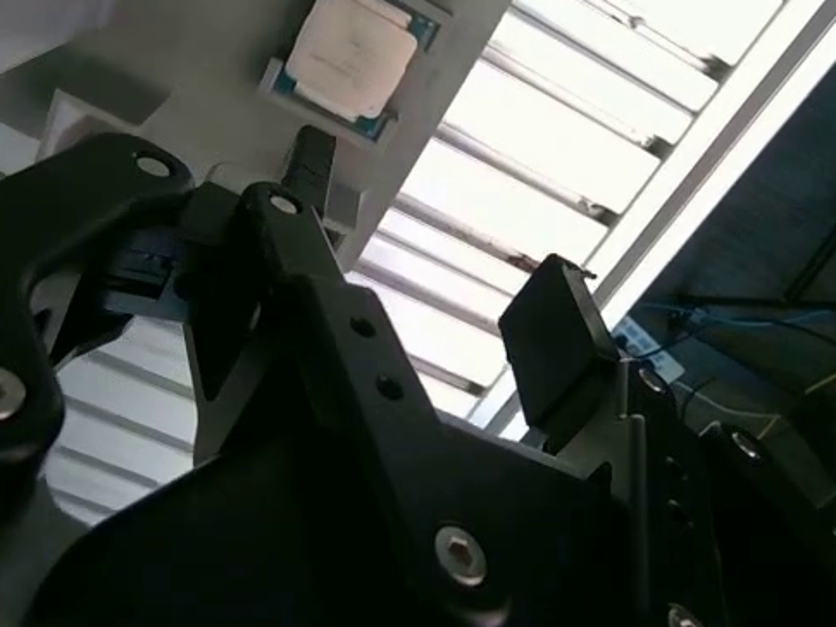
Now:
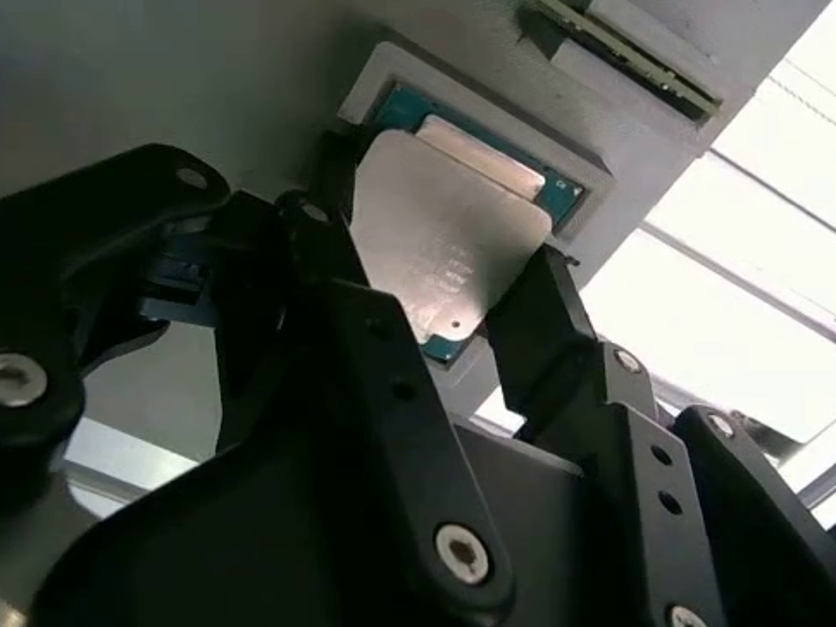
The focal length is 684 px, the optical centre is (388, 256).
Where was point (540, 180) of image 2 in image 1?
[409, 17]
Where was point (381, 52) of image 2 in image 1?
out of view
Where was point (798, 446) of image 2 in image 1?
[611, 217]
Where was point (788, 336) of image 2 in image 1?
[586, 132]
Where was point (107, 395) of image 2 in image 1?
hidden
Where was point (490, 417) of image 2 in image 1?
[409, 193]
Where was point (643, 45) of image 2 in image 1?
out of view
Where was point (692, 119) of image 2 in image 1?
out of view
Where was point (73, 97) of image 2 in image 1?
out of view
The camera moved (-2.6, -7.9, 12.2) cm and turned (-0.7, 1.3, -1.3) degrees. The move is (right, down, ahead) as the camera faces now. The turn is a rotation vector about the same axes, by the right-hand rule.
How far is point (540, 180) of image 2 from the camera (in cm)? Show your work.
In image 1: (409, 17)
Lens distortion: small
Corrected for the turn = (409, 17) rotated by (0.7, -1.3, 1.3) degrees = (399, 8)
Parallax in y = 8 - 180 = -172 px
Pixels from centre = 8 - 256 = -248 px
Depth = (focal length * move down - pixels from centre * move ahead) / parallax = (684 * (-7.9) - (-248) * 12.2) / (-172) = (-5403.6 - (-3025.6)) / (-172) = -2378 / (-172) = 13.8 cm
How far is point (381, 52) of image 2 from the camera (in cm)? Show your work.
In image 1: out of view, so can't triangulate
Depth ~ 12.9 cm
